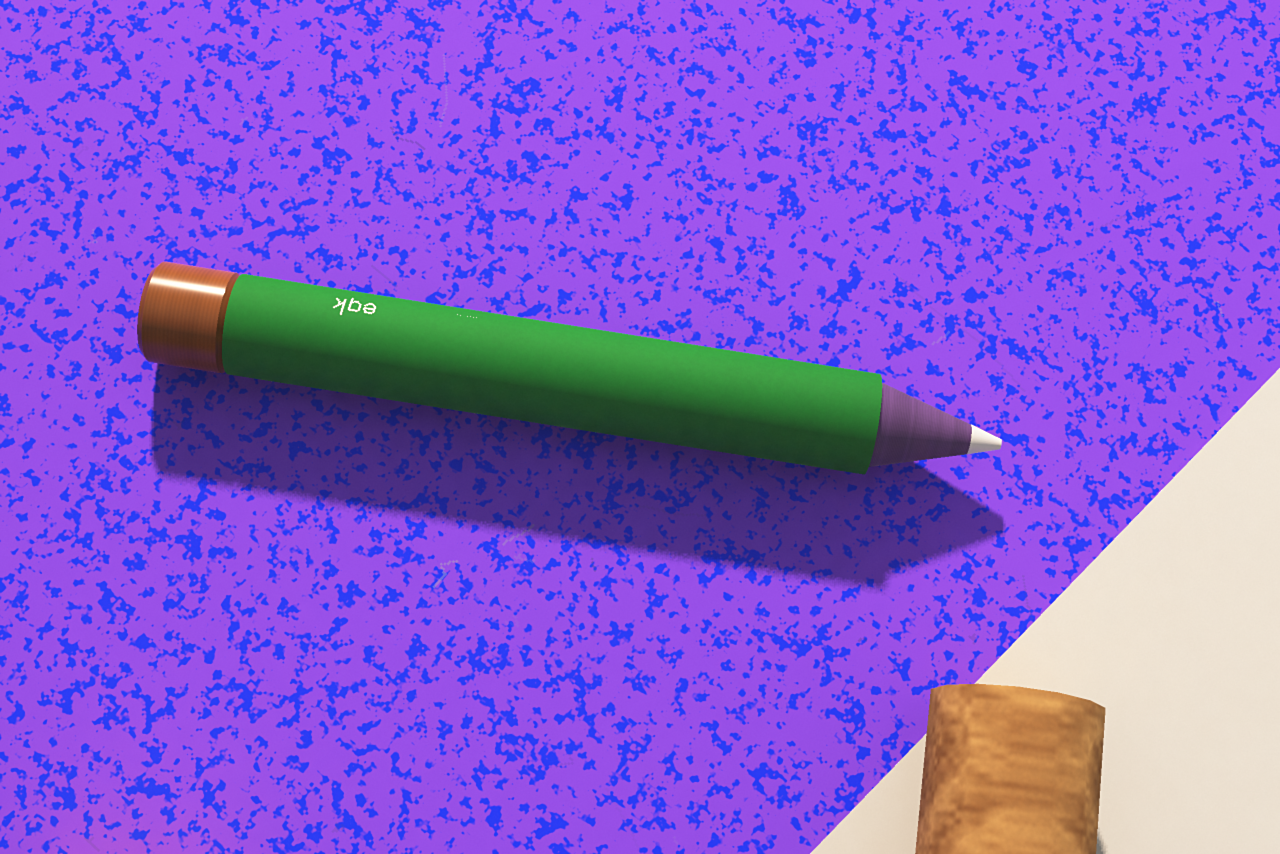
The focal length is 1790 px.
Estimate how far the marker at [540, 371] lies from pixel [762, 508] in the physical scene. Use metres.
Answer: 0.041 metres.
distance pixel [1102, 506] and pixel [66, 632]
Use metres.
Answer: 0.159 metres.
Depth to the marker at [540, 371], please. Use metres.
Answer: 0.266 metres.
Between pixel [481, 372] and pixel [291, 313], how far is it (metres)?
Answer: 0.030 metres.
